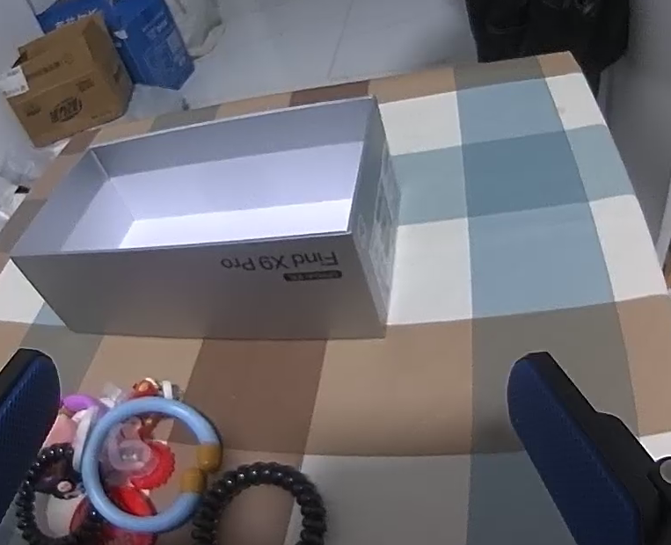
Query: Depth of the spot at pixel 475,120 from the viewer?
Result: 32.0 centimetres
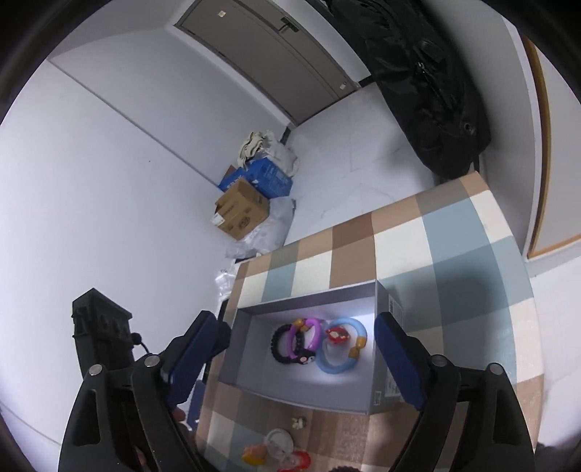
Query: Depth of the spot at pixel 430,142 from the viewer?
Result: 31.1 centimetres
